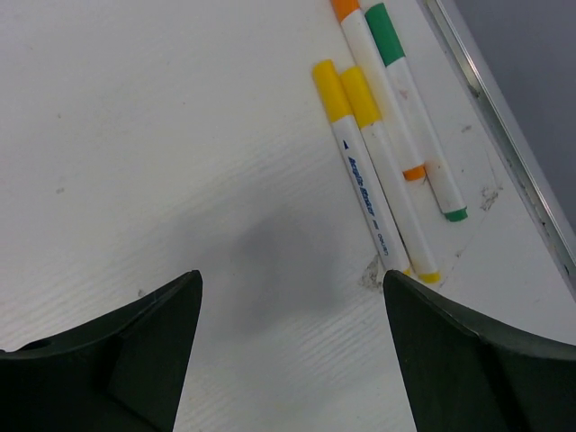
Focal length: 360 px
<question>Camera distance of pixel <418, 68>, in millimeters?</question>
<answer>Maybe 196 mm.</answer>
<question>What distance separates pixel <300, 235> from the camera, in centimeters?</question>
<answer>Estimated at 19.1 cm.</answer>
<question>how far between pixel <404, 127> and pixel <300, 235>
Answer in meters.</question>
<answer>I get 0.080 m.</answer>
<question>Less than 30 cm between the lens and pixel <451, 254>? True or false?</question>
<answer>true</answer>
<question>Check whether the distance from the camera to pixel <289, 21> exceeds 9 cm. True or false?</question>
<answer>true</answer>
